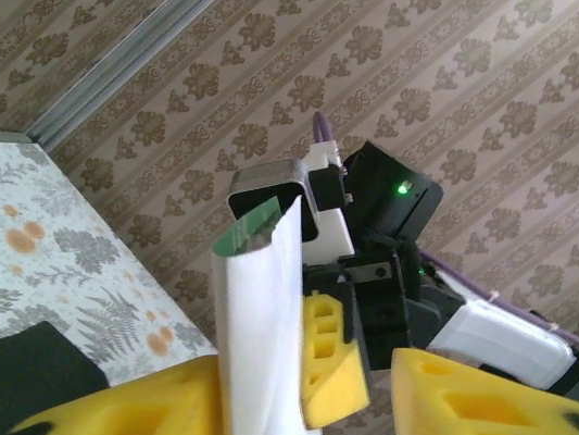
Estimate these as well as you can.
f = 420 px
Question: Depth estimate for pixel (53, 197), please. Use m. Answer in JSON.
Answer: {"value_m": 0.684}

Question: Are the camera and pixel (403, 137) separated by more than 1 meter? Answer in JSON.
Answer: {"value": false}

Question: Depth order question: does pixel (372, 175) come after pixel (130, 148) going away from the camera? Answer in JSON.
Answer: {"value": false}

